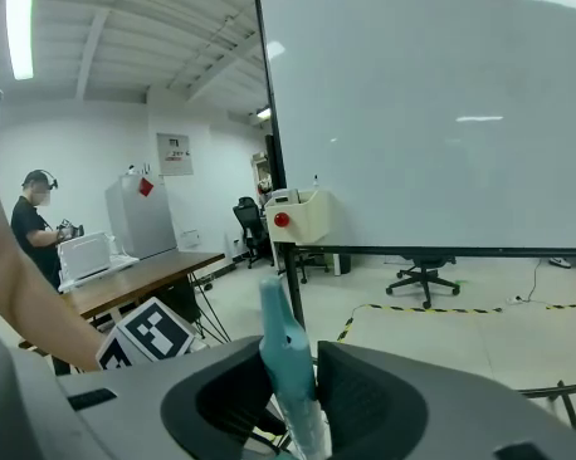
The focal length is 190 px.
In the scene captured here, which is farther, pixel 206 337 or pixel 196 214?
pixel 196 214

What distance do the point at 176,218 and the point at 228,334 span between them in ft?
5.413

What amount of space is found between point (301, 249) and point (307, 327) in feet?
3.508

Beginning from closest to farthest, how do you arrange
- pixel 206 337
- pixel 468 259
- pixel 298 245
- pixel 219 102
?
pixel 298 245 → pixel 206 337 → pixel 468 259 → pixel 219 102

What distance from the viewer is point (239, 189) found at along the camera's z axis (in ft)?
10.747

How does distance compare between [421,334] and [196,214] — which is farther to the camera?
[196,214]

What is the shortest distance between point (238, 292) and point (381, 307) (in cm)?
156.6

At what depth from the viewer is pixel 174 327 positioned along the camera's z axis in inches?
6.36

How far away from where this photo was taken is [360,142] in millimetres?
365

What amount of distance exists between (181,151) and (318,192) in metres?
2.660

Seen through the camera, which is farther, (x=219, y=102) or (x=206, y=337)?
(x=219, y=102)

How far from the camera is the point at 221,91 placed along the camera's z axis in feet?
8.268

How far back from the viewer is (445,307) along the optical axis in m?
1.139

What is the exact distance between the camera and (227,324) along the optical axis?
1502mm

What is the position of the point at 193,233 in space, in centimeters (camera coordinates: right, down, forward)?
(-129.2, 2.9, 245.6)

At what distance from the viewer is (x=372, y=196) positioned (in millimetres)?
376

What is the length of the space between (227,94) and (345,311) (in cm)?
340.0

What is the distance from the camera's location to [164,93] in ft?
6.717

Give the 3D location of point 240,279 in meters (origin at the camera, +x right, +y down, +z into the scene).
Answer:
(-0.648, 0.671, 2.499)

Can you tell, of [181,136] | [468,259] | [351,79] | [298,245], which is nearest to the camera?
[351,79]

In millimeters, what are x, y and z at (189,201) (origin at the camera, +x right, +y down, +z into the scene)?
(-1335, -397, 2434)

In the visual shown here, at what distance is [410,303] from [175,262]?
1738 millimetres

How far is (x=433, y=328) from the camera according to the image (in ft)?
3.205
